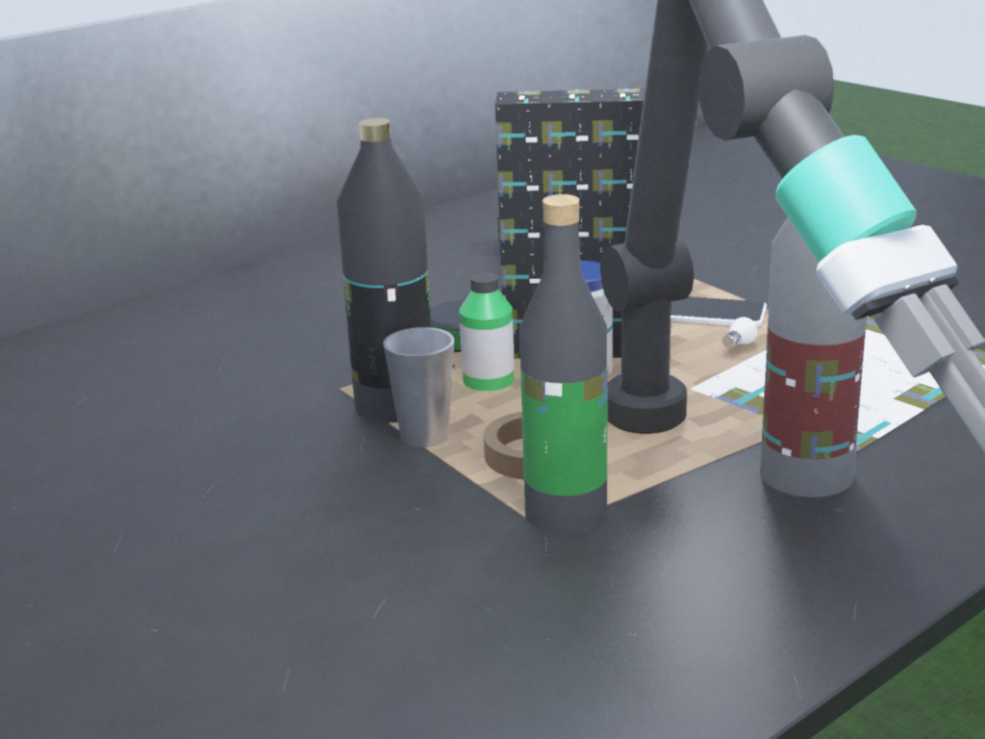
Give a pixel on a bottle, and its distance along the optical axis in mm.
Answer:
[808, 377], 1241 mm

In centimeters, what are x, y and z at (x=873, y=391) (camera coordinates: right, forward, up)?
(40.9, 148.3, -2.3)

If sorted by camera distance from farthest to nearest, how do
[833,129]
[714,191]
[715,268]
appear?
[714,191]
[715,268]
[833,129]

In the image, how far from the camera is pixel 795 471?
128.4 centimetres

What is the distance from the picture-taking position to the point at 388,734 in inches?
39.61

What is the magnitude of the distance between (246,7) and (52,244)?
39.7 cm

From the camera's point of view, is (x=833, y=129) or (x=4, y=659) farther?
(x=4, y=659)

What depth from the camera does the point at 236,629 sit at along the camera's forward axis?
1.131m

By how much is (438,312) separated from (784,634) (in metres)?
0.675

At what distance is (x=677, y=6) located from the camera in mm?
1184

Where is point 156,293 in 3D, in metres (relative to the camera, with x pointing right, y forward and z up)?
(-0.444, 1.828, 0.101)

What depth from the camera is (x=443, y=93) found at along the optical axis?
2060mm

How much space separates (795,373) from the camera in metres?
1.245

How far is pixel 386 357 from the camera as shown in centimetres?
137.9

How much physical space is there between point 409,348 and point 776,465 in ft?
1.270

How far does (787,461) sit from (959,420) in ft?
0.807

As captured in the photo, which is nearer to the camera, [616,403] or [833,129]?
[833,129]

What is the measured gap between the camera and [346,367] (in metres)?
1.592
